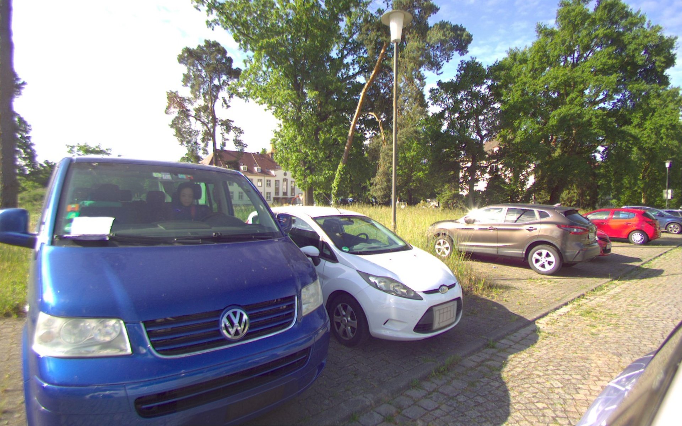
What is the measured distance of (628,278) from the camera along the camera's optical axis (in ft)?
25.5

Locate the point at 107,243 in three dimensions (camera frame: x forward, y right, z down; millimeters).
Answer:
(2228, -1446, 208)

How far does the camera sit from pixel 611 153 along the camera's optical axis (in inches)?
1526

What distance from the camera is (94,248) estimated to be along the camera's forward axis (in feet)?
6.86

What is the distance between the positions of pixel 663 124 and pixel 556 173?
10.3 metres

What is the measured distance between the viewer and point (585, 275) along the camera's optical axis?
7985mm

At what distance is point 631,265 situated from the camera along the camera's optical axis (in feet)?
30.1

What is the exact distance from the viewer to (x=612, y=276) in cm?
775

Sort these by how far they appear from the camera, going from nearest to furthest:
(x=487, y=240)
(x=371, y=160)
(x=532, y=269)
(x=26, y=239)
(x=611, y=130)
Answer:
(x=26, y=239)
(x=532, y=269)
(x=487, y=240)
(x=371, y=160)
(x=611, y=130)

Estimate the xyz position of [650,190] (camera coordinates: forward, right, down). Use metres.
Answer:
(62.82, 56.00, -3.21)

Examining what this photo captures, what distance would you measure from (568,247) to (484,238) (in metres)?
1.90

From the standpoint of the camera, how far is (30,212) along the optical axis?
2.26 meters

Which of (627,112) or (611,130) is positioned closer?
(611,130)

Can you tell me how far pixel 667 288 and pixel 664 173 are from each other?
80736mm

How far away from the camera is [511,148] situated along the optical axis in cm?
3748

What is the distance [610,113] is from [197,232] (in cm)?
5257

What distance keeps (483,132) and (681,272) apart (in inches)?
1481

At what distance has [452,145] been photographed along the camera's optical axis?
39398mm

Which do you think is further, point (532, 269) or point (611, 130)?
point (611, 130)

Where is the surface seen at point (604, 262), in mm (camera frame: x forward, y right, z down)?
(9578, 7264, 1396)

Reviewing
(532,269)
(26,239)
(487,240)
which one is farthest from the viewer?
(487,240)

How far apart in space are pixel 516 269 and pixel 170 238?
27.2ft

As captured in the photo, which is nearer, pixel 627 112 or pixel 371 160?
pixel 371 160
